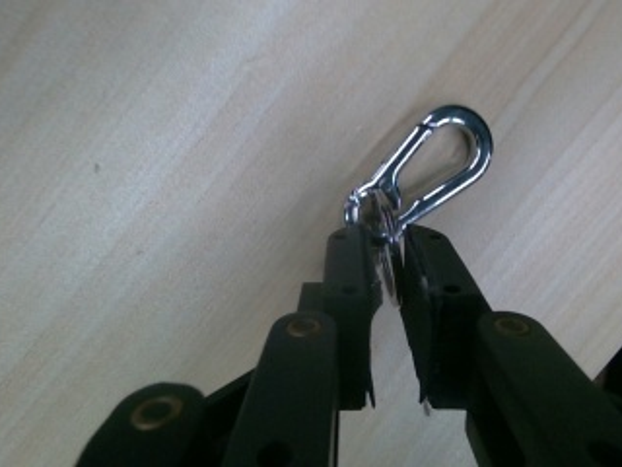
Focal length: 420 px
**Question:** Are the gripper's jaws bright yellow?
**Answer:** No, they're black.

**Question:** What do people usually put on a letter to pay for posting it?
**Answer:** A postage stamp.

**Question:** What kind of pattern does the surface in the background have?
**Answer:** It has a light wood grain with streaks running diagonally.

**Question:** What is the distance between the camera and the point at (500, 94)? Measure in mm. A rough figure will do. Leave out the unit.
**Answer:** 117

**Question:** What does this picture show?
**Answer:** A black gripper is closing around a shiny metal clip on a pale wooden surface.

